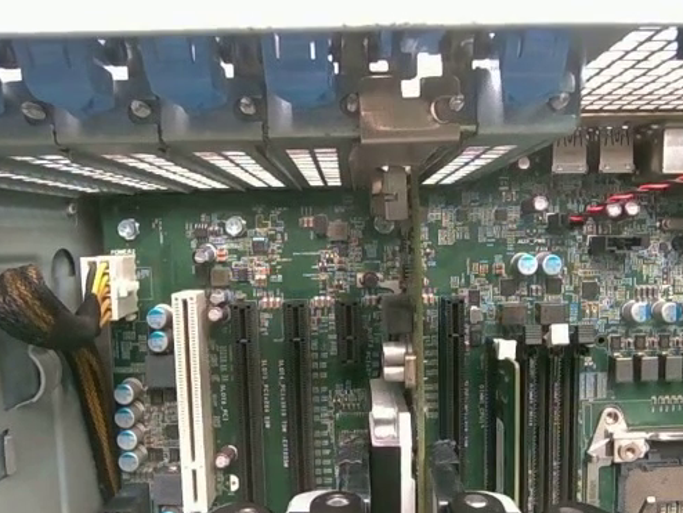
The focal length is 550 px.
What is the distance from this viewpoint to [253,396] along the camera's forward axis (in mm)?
218

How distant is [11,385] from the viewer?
169mm

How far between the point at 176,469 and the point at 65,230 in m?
0.103

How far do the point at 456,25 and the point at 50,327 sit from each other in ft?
0.454

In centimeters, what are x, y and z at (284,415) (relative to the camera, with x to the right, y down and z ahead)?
(-2.3, 6.5, 21.9)

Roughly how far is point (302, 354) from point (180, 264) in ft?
0.196

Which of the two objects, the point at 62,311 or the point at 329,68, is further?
the point at 62,311

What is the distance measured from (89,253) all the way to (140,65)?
0.446ft

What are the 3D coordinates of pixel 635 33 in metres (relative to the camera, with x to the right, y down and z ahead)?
(0.061, -0.047, 0.112)

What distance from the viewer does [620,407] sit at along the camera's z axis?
0.708 ft

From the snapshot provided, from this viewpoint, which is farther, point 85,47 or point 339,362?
point 339,362

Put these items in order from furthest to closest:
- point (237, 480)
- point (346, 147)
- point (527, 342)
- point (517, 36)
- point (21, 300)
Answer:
point (237, 480), point (527, 342), point (21, 300), point (346, 147), point (517, 36)

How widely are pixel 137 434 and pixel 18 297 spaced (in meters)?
0.088

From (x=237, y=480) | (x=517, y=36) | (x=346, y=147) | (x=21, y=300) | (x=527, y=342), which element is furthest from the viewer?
(x=237, y=480)

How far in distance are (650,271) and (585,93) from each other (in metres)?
0.096

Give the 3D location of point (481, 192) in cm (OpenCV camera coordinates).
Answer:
(5.6, -2.5, 21.5)

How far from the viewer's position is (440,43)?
10.3 cm

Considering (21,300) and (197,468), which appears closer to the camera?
(21,300)

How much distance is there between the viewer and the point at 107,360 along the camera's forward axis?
216 millimetres

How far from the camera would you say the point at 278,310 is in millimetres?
219

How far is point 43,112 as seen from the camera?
0.108m

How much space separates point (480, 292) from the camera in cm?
21.6

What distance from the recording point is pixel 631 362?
8.33 inches
